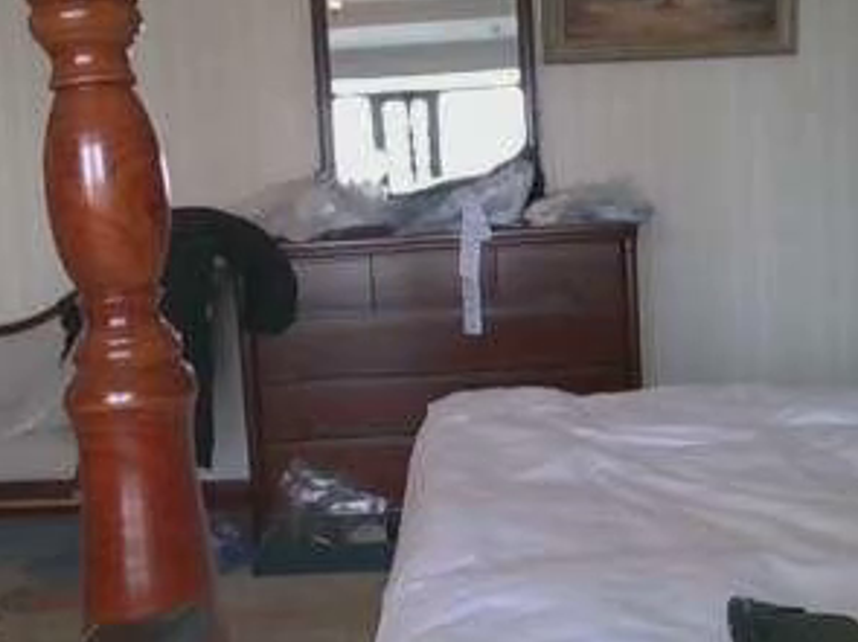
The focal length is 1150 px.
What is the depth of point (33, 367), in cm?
377.2
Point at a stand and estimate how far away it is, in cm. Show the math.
Position in the image: (120, 289)
Endpoints: (46, 177), (161, 164)
Size in the image = sqrt((161 - 46)^2 + (177 - 164)^2) = 116 px
True size ≈ 7.3 cm
Depth = focal length * true size / size in the image = 1150 * 7.3 / 116 = 72.4 cm
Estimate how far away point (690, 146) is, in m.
3.74
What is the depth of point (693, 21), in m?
3.68
